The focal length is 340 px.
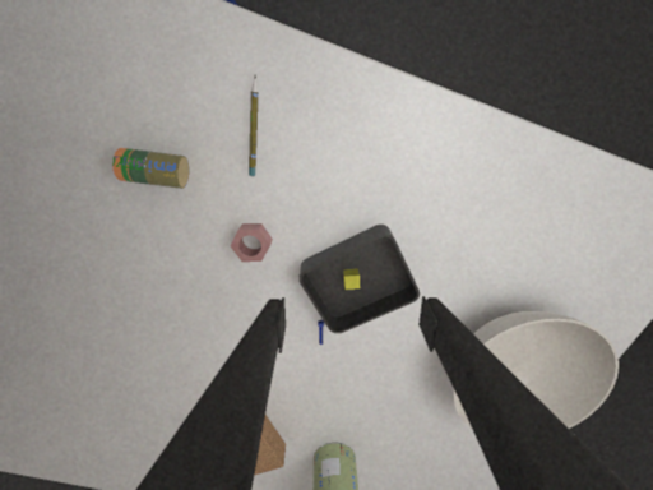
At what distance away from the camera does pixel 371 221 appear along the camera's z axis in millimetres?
383

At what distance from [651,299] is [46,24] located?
72.7cm

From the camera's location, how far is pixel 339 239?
39.1 cm

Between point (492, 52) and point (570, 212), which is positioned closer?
point (570, 212)

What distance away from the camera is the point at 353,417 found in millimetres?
503

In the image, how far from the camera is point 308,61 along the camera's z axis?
12.58 inches

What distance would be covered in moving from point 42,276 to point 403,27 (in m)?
0.979

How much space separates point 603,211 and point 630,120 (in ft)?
3.085

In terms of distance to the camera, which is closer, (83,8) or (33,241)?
(83,8)

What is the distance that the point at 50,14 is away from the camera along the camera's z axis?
0.992 feet

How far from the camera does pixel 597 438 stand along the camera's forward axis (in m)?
1.563

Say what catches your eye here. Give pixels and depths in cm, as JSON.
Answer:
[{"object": "bolt", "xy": [320, 332], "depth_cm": 43.3}, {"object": "pen", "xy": [253, 128], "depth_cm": 33.5}, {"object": "battery", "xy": [151, 167], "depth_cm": 32.4}, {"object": "bowl", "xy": [554, 361], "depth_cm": 44.6}, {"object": "block", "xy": [351, 278], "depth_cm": 38.8}, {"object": "tray", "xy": [374, 272], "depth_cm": 40.5}]

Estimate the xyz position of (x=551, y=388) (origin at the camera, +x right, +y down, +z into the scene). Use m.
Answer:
(0.298, 0.190, 0.447)

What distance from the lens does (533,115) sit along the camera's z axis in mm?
1010

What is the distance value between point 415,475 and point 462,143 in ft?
1.727

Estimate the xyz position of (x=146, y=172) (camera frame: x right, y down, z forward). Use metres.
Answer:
(-0.174, -0.069, 0.326)

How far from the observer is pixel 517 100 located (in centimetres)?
99.2

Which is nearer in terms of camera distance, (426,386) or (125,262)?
(125,262)
